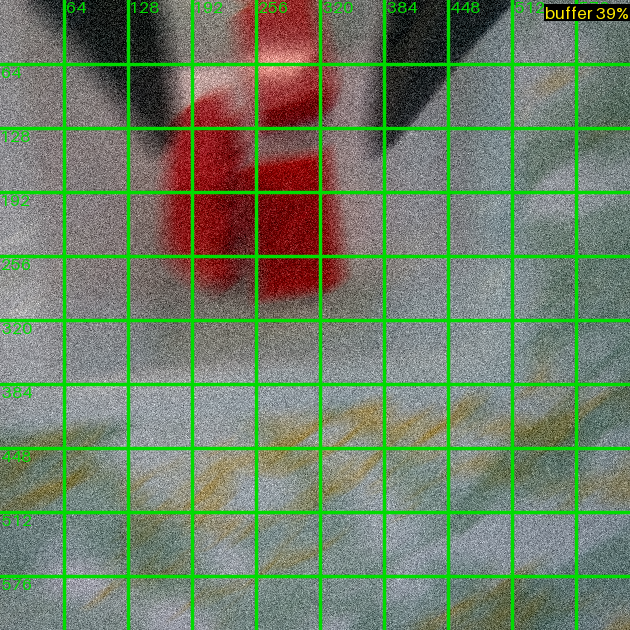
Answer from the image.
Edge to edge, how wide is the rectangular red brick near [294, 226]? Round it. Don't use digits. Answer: Three centimetres
